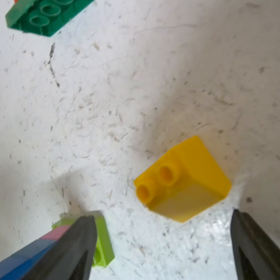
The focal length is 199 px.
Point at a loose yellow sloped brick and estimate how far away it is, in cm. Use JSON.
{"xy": [183, 180], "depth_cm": 9.1}
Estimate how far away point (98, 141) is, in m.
0.155
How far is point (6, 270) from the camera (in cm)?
12.0
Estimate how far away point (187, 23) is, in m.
0.112
